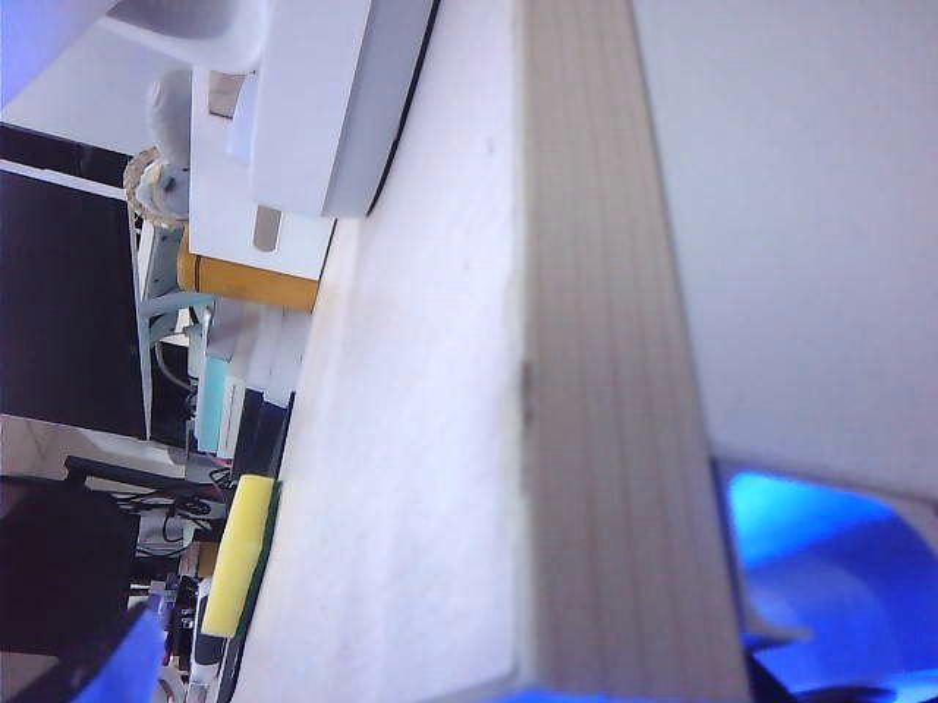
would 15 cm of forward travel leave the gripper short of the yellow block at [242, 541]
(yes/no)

Yes.

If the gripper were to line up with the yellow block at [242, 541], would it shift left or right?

Left.

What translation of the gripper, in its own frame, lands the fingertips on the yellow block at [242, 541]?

Left by 15.9 cm / down by 27.4 cm / forward by 26.0 cm.

